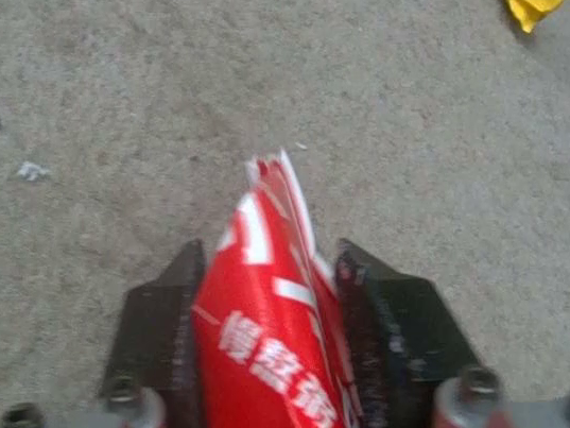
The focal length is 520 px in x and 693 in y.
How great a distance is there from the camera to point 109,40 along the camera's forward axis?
184 mm

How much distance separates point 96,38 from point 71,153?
41mm

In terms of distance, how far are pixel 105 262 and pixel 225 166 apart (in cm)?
5.5

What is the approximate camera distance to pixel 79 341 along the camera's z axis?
0.134 meters

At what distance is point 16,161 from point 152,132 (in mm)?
46

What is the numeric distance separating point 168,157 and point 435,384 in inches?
4.43

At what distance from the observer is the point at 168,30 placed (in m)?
0.201

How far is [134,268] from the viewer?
15.0cm

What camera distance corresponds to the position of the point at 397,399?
3.72 inches

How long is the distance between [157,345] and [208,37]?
136 millimetres

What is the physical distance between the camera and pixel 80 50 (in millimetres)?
175

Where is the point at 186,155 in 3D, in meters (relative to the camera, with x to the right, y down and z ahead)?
(-0.035, -0.015, 0.179)

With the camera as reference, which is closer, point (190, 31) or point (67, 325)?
point (67, 325)

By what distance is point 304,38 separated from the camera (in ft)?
0.800

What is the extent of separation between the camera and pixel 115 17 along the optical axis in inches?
7.46

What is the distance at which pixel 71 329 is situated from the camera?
0.134 m

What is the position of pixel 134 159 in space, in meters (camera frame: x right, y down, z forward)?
(-0.050, -0.013, 0.167)

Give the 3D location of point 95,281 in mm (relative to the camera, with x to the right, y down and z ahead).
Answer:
(-55, 15, 143)

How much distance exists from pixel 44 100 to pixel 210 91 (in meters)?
0.062
